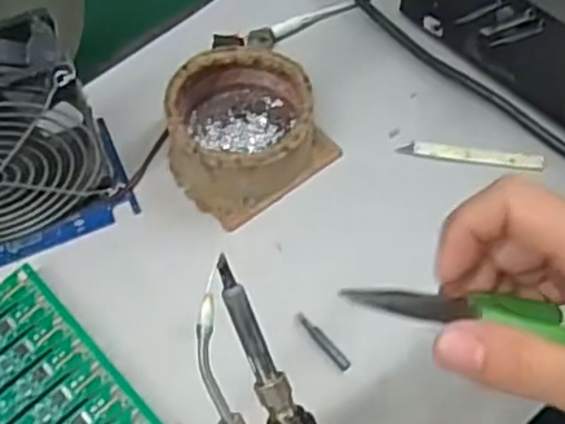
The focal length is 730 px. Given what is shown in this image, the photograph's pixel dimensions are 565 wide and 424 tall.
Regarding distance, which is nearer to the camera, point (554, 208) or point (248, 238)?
point (554, 208)

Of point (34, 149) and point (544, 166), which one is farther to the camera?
point (544, 166)

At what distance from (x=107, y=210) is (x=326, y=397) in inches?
6.50

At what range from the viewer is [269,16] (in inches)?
19.15

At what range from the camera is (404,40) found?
48.1cm

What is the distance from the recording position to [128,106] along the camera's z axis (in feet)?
1.514

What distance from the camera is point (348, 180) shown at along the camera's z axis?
441 millimetres

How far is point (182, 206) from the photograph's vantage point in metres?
0.431

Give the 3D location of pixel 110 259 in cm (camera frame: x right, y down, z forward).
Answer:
(-9.7, 2.7, 41.3)

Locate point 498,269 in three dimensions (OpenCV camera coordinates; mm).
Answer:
(88, 24, 304)

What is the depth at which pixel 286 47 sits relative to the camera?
48.4cm

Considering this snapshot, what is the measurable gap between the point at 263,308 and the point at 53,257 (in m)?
0.121

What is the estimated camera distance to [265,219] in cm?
42.6

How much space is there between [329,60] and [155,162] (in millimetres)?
133

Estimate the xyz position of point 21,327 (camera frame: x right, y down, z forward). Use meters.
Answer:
(-0.137, 0.061, 0.379)

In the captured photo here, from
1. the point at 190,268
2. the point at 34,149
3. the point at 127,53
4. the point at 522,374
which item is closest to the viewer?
the point at 522,374

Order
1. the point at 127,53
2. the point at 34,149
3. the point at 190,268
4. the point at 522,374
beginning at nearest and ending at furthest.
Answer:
the point at 522,374 → the point at 34,149 → the point at 190,268 → the point at 127,53

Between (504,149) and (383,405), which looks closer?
(383,405)

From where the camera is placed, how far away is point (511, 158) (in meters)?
0.435

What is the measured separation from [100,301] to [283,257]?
0.345 ft

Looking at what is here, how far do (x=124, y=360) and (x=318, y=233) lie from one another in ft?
0.428

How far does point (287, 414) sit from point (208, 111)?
233 mm

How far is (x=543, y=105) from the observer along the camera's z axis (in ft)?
1.458
